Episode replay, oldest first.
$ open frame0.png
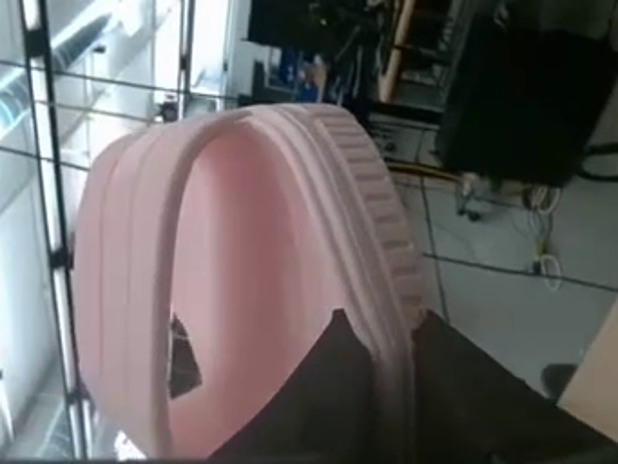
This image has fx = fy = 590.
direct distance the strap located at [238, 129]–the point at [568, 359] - 237 cm
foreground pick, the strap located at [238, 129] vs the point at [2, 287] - the strap located at [238, 129]
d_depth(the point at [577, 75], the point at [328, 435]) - 221 cm
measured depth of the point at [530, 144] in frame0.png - 235 cm
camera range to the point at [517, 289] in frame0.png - 275 cm
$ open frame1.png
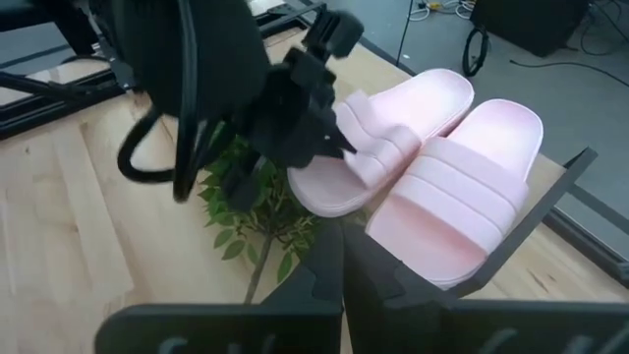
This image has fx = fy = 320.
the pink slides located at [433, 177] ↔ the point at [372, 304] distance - 23 cm
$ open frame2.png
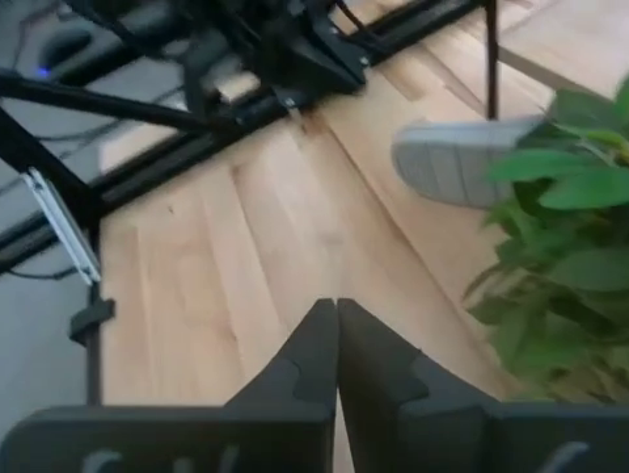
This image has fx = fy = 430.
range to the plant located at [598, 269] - 16 cm
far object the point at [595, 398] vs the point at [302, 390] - the point at [595, 398]
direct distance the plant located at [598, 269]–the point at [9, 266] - 69 cm
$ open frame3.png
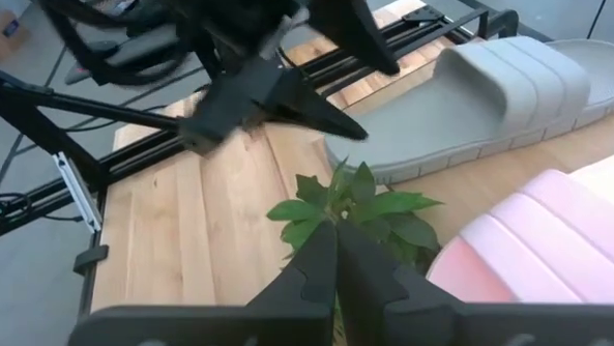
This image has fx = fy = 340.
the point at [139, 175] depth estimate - 65 cm
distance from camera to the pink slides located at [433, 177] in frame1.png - 27 cm
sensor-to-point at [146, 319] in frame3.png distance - 3 cm
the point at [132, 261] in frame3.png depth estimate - 52 cm
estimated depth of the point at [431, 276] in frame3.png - 21 cm
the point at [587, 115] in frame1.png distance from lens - 176 cm
